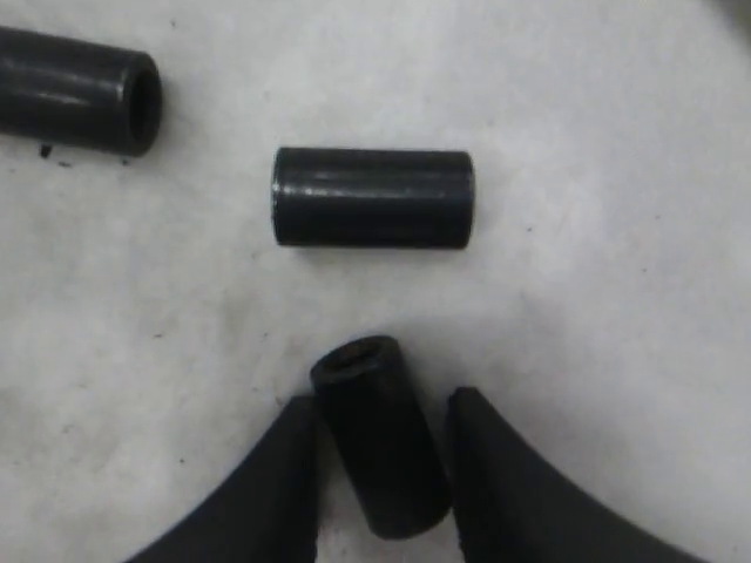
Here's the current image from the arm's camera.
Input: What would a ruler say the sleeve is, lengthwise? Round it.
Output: 4 cm
